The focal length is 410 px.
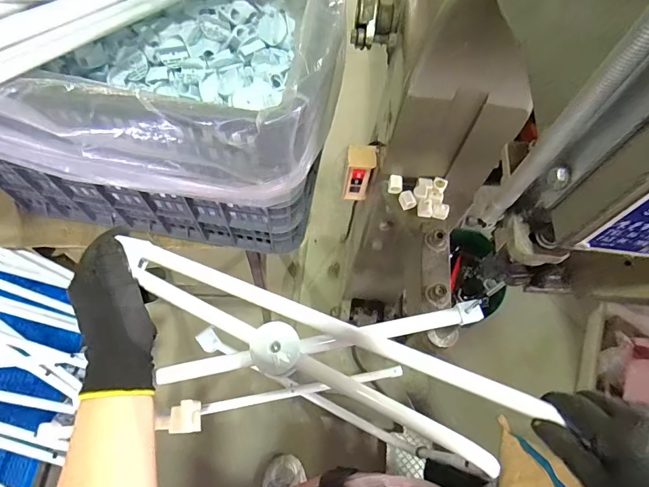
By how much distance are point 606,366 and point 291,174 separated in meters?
1.392

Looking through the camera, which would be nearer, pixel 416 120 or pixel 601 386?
pixel 416 120

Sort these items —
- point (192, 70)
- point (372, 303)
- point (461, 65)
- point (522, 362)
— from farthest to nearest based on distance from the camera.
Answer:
point (522, 362), point (372, 303), point (192, 70), point (461, 65)

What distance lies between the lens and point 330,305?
4.620 ft

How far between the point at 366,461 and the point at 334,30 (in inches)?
48.83

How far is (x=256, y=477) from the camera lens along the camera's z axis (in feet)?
4.197

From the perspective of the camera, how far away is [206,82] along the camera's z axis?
694 millimetres

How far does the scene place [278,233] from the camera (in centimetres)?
75.3

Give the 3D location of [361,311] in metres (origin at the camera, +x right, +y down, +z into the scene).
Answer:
(0.116, 0.213, 1.281)

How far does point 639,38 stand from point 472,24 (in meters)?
0.311

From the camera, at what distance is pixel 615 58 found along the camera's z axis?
149 mm

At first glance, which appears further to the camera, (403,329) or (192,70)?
(192,70)

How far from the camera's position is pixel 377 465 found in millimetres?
1286

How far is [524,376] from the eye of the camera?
1.477m

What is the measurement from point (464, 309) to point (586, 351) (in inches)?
50.74

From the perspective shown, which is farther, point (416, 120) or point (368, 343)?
point (416, 120)

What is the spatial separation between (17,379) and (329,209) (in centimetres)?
115.1

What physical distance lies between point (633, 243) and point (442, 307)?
13.94 inches

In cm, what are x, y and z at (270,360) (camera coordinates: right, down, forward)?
(-4.9, 10.7, 37.2)

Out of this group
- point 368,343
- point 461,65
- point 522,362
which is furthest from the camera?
point 522,362

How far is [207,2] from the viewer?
720 millimetres

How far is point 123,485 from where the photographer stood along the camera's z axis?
30.7 cm

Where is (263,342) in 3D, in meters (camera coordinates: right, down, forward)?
(-0.056, 0.092, 0.378)
